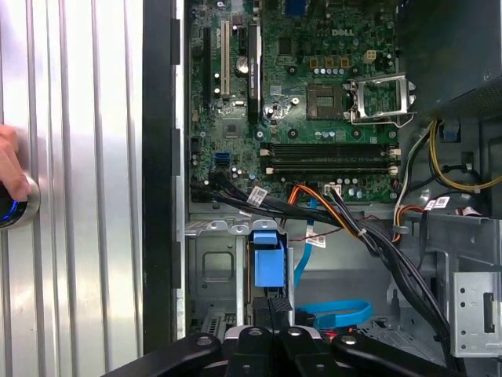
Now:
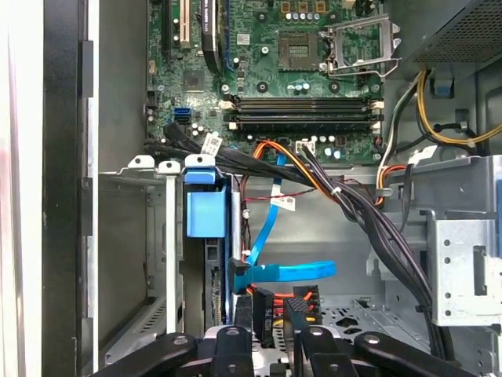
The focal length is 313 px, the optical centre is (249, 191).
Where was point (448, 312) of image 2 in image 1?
[463, 346]
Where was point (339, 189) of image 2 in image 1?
[364, 231]
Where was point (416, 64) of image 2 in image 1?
[429, 116]
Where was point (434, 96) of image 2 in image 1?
[443, 141]
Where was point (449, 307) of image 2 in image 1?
[464, 342]
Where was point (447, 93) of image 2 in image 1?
[454, 138]
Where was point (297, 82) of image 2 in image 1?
[324, 129]
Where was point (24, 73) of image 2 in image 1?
[77, 118]
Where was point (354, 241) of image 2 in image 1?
[373, 269]
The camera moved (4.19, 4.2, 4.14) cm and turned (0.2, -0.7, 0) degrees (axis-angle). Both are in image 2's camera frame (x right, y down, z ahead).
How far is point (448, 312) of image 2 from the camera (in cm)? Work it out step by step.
Match in image 1: (463, 346)
Lens distortion: small
Without the rotation = (463, 346) rotated by (-0.2, 0.7, 0) degrees = (469, 349)
Disparity in y = 349 − 312 = 37 px
Pixels from centre = 349 − 191 = 158 px
Depth = (focal length × move down − pixels from centre × move ahead) ÷ disparity = (313 × 4.2 − 158 × 4.14) ÷ 37 = (1314.6 − 654.12) ÷ 37 = 660.48 ÷ 37 = 17.9 cm
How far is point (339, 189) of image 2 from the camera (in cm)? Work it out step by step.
Match in image 1: (364, 231)
Lens distortion: small
Without the rotation = (364, 231) rotated by (-0.2, 0.7, 0) degrees = (368, 232)
Disparity in y = 232 − 189 = 43 px
Pixels from centre = 232 − 191 = 41 px
Depth = (focal length × move down − pixels from centre × move ahead) ÷ disparity = (313 × 4.2 − 41 × 4.14) ÷ 43 = (1314.6 − 169.74) ÷ 43 = 1144.86 ÷ 43 = 26.6 cm
